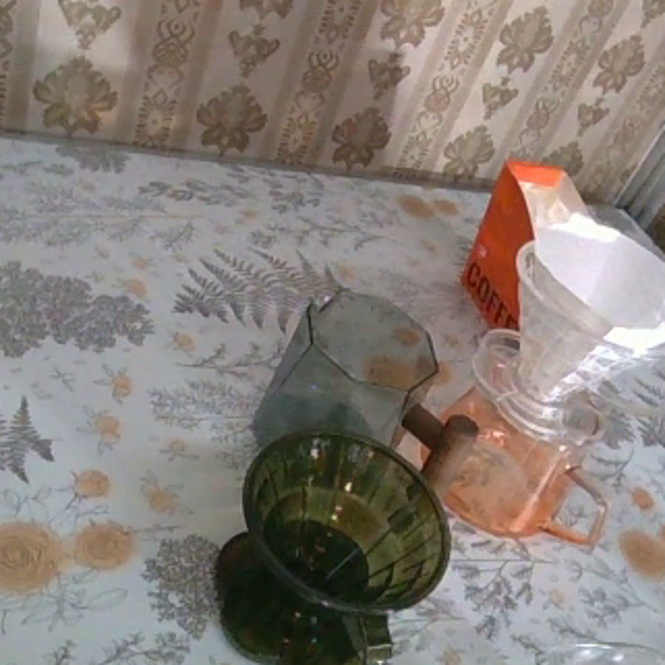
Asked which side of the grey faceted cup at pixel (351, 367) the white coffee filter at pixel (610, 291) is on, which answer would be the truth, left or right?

right

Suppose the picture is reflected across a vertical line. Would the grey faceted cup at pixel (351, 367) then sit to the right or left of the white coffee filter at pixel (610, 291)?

right

